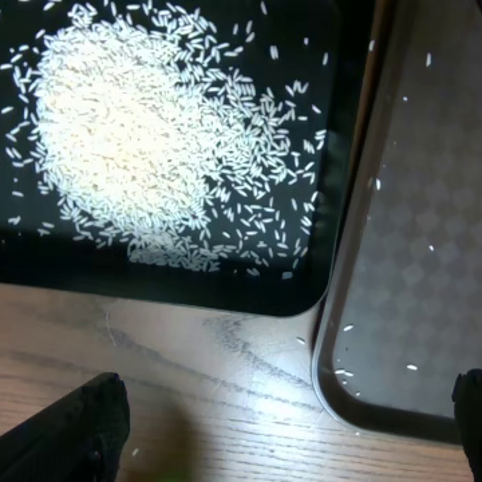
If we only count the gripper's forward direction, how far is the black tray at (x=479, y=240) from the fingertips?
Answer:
Estimated 6.7 inches.
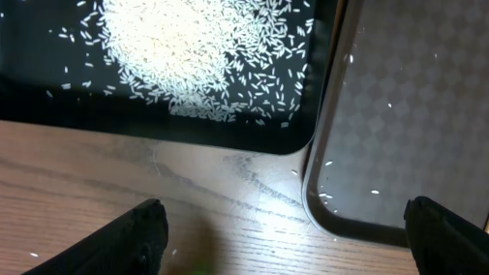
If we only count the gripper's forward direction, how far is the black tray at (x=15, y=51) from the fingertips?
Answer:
Estimated 6.7 inches.
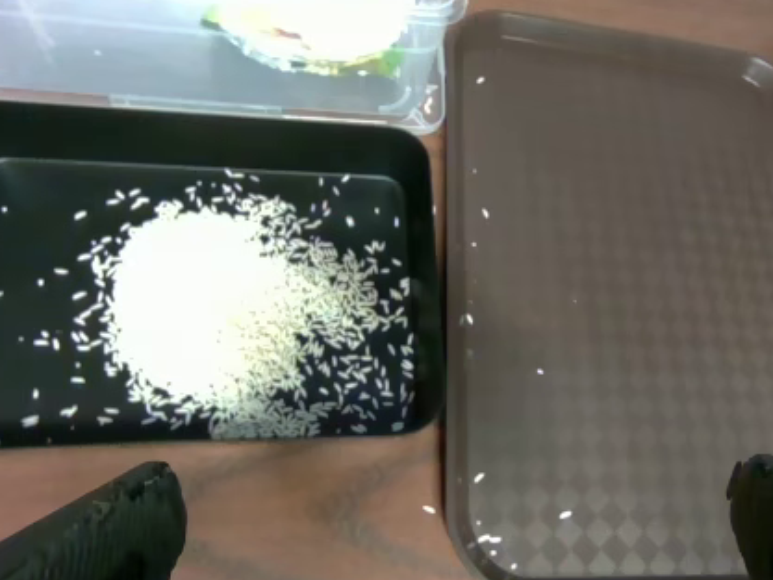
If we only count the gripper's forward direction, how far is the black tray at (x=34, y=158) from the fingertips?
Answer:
Estimated 10.9 inches.
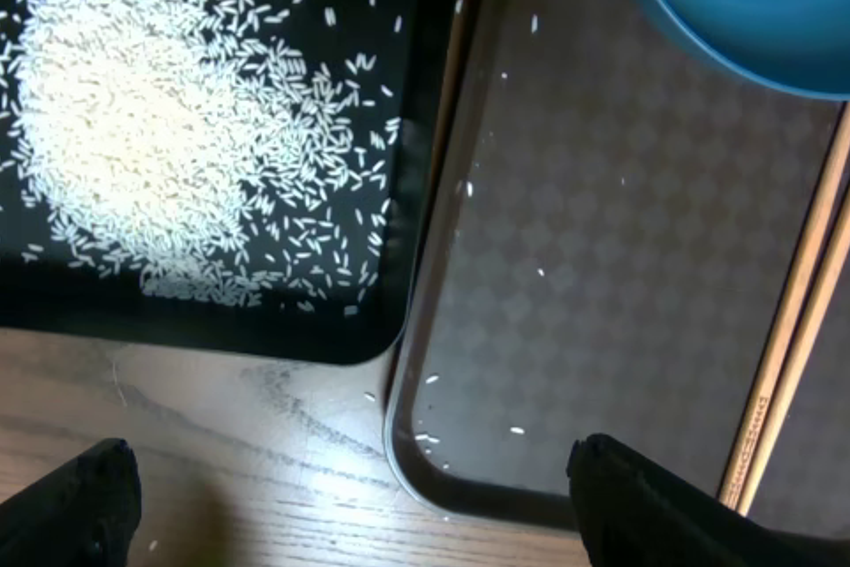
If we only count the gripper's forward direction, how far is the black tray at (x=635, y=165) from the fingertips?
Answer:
Estimated 7.2 inches.
